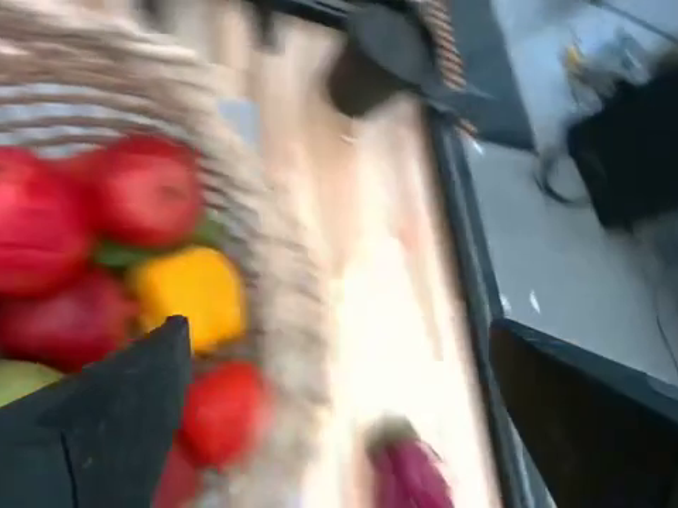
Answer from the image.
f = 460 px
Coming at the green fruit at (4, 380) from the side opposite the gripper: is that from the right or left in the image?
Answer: left
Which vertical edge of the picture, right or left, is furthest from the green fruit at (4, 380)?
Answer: right
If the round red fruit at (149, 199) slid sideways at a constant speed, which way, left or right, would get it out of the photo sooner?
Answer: left
